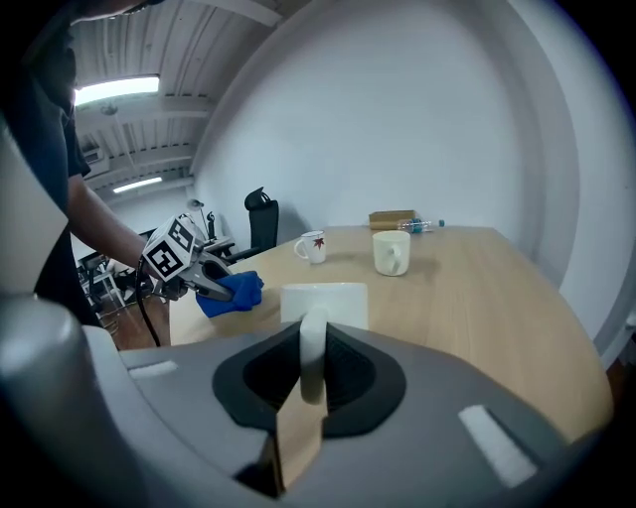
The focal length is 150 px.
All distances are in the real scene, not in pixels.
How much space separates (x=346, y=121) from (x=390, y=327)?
1.033 m

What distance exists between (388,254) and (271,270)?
0.362 m

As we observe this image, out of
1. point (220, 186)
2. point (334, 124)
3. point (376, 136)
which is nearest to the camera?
point (376, 136)

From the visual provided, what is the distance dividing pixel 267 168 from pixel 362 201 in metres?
0.984

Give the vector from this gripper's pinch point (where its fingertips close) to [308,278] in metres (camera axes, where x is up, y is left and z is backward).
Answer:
(-0.024, 0.019, -0.291)

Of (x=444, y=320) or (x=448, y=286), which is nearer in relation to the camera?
(x=444, y=320)

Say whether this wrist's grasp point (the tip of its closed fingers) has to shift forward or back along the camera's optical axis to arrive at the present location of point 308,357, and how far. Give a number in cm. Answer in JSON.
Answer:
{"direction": "back", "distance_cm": 1.9}

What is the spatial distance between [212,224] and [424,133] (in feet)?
11.123

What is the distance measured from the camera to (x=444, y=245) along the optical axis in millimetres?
415

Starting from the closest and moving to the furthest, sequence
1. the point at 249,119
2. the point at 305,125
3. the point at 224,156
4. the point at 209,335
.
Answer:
the point at 209,335 → the point at 305,125 → the point at 249,119 → the point at 224,156

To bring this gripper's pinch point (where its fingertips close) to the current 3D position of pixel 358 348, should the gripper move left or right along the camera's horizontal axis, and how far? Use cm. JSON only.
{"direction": "right", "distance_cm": 2.7}

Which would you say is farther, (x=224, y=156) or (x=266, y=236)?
(x=224, y=156)

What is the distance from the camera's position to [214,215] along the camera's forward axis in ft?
9.237

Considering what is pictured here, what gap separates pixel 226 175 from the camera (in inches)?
73.91

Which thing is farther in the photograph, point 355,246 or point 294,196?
point 294,196

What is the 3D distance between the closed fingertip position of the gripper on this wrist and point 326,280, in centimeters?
26.8

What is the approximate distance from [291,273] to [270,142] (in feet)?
4.270

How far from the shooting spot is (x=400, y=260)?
11.90 inches

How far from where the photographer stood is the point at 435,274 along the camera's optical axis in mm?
288

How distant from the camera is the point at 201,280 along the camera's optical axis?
239mm

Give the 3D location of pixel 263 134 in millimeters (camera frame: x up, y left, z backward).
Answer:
(1086, 510, -1160)

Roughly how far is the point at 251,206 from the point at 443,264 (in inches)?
53.01

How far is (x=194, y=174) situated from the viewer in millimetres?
3105

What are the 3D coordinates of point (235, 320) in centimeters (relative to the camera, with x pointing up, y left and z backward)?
(-14.2, 16.6, -26.1)

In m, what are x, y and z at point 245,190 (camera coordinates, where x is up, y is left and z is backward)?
(0.734, 0.882, -1.661)

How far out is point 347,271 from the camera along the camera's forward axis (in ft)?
1.297

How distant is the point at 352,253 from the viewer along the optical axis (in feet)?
1.680
